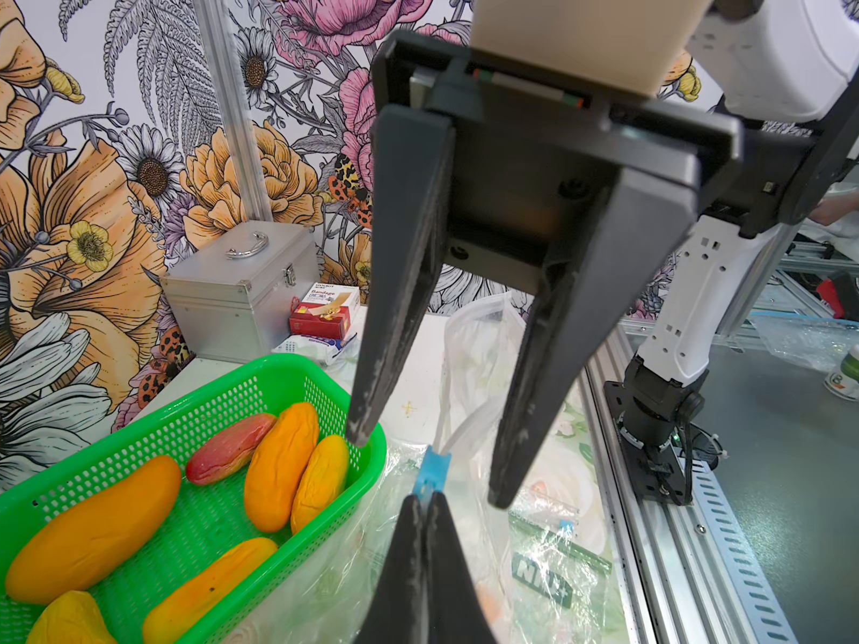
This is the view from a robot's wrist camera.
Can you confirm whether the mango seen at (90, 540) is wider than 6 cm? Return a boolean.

true

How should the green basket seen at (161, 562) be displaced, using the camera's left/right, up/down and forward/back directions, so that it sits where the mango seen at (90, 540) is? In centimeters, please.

4.4 cm left / 4.6 cm up / 3.9 cm back

